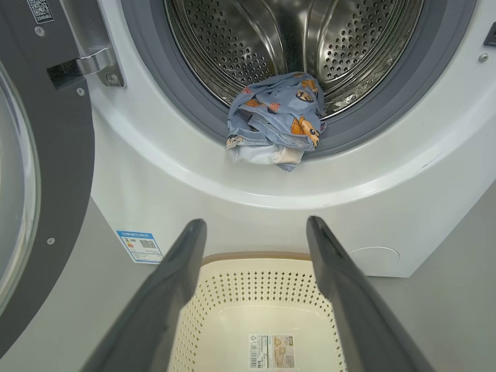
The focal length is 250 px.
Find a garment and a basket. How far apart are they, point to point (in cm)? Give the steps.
Garment: pixel (277, 109), depth ≈ 32.8 cm
Basket: pixel (256, 323), depth ≈ 44.4 cm
Offset across the image ≈ 34.7 cm
Depth offset = 44.4 − 32.8 = 11.6 cm
Total distance = √(offset across the image² + depth offset²) = √(34.7² + 11.6²) = 36.6 cm
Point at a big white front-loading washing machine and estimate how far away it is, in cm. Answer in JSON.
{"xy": [444, 73], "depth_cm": 25.2}
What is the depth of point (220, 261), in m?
0.401
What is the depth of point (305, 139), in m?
0.291
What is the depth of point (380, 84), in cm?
30.1
